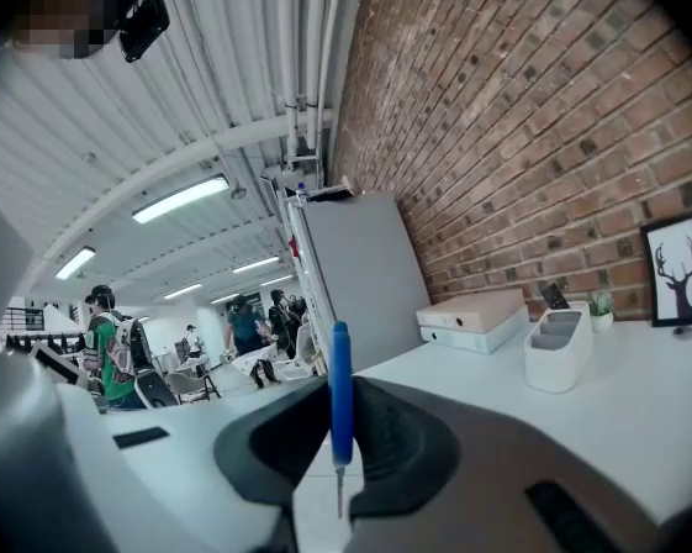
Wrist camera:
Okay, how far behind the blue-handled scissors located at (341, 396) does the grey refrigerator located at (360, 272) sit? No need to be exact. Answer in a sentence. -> I'd say 0.78 metres.
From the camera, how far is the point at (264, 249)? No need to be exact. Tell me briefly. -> Roughly 3.70 metres.
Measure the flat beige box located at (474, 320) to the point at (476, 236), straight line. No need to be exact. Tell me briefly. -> roughly 0.36 metres
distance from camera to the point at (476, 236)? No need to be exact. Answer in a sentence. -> The camera is 0.62 metres from the point at (476, 236).
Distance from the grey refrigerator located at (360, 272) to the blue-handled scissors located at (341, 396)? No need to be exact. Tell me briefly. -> roughly 0.78 metres
